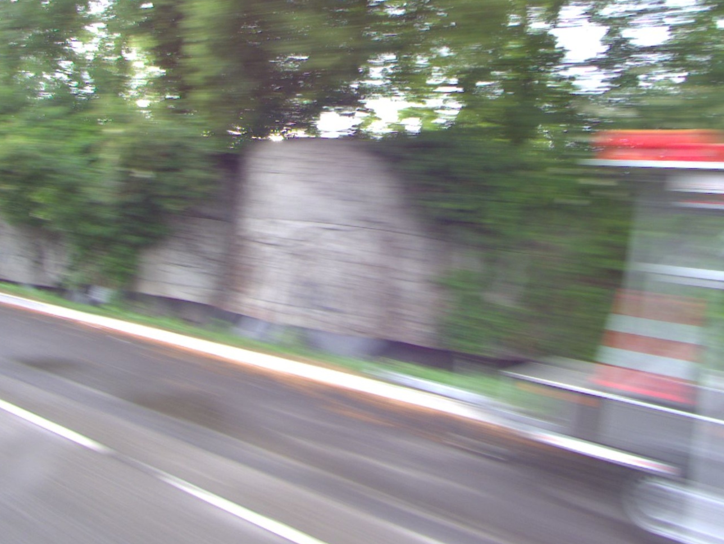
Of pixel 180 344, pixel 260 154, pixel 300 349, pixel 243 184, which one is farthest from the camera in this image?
pixel 243 184

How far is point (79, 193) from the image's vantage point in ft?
38.3

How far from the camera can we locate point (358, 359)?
942 centimetres

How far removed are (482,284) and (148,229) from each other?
23.8 ft

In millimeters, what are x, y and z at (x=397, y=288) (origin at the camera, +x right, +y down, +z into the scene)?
(635, 296, 10048)

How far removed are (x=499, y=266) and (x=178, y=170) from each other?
702 centimetres

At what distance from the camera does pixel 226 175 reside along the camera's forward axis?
12.6 meters

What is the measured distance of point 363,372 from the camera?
7749 mm

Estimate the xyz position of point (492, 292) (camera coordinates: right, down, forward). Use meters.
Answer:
(2.51, 0.38, 10.73)

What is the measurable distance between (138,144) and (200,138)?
5.73ft

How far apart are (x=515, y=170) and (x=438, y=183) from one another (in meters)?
1.96

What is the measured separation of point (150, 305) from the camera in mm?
11477

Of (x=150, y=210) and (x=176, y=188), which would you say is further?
(x=150, y=210)

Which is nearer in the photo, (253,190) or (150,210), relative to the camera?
(253,190)

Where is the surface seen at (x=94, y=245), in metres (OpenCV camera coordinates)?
(-5.88, -0.55, 11.97)

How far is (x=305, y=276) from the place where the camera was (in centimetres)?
1007

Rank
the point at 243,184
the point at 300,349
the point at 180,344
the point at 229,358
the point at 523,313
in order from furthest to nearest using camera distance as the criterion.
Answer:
the point at 243,184, the point at 523,313, the point at 300,349, the point at 180,344, the point at 229,358

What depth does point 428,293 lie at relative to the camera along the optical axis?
10.3 metres

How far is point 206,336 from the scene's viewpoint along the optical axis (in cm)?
945

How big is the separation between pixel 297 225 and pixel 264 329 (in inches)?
76.4

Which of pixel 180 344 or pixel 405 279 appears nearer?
pixel 180 344

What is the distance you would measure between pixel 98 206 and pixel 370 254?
20.4 ft

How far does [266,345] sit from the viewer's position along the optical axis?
9256 millimetres
